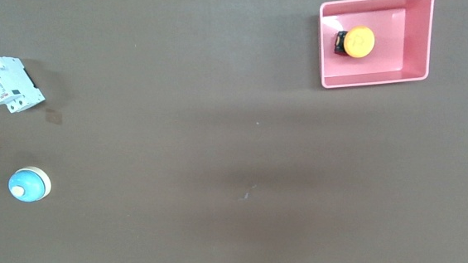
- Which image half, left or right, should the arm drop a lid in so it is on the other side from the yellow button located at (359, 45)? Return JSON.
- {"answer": "left"}
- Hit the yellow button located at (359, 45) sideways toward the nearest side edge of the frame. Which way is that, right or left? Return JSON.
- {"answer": "right"}
